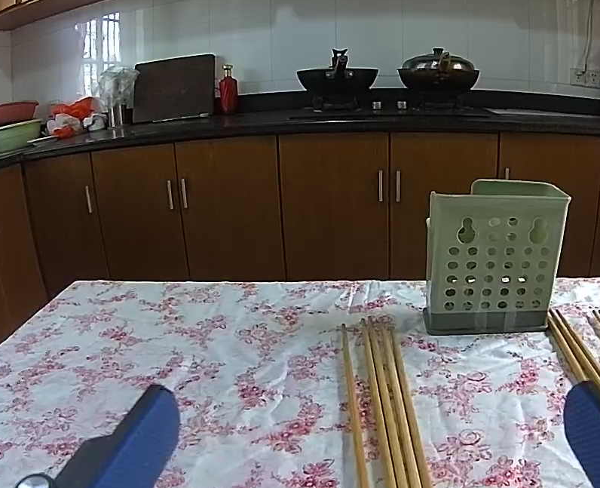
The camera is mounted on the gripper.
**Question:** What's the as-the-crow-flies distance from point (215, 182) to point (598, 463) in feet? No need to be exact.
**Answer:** 5 feet

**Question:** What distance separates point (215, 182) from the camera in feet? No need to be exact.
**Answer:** 5 feet

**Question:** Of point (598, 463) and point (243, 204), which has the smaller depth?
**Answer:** point (598, 463)

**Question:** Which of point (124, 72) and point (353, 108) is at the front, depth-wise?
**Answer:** point (353, 108)

